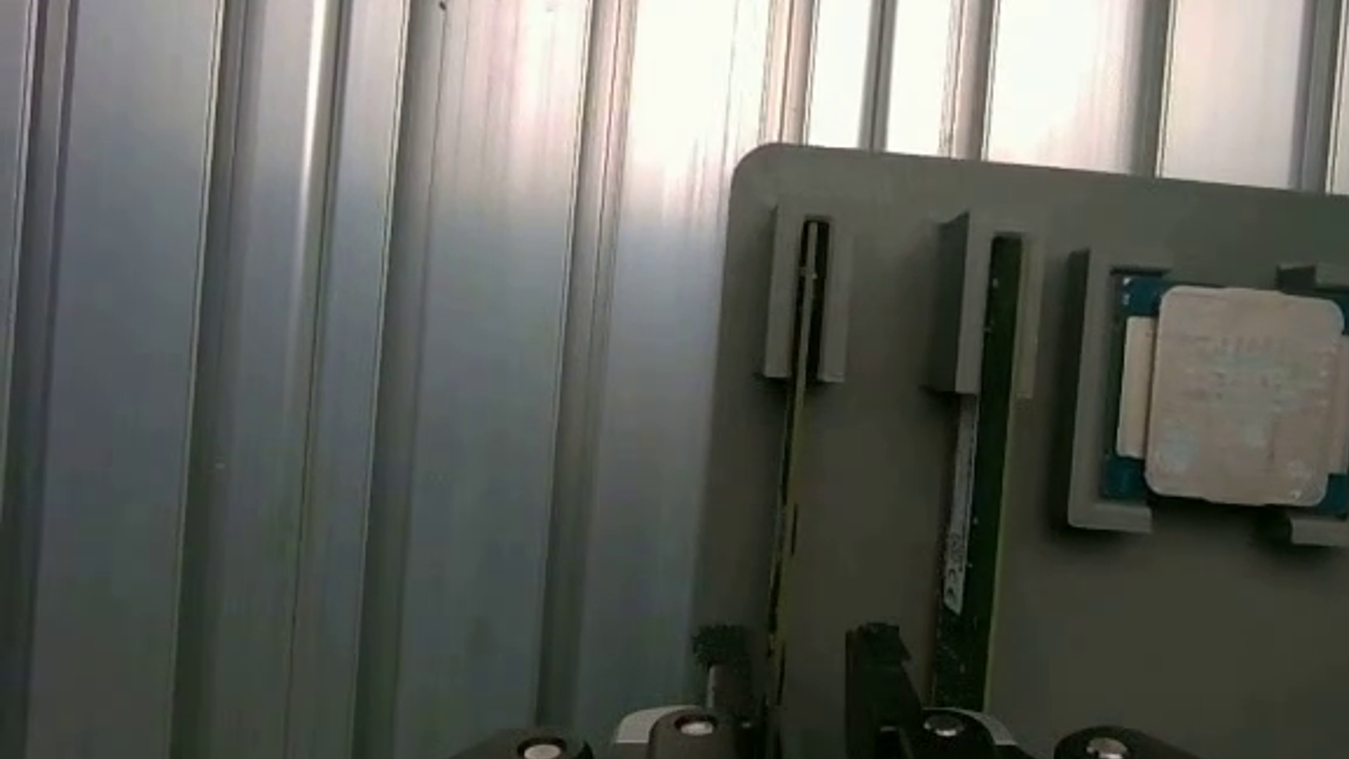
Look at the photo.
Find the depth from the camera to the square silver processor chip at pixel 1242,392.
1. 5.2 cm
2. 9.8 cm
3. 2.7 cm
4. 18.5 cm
4. 18.5 cm

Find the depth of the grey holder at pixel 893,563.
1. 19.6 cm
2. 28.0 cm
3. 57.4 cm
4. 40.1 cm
1. 19.6 cm

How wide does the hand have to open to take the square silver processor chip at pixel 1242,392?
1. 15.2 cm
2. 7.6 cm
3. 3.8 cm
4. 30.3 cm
3. 3.8 cm

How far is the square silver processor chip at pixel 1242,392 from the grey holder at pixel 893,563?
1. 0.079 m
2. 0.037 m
1. 0.079 m

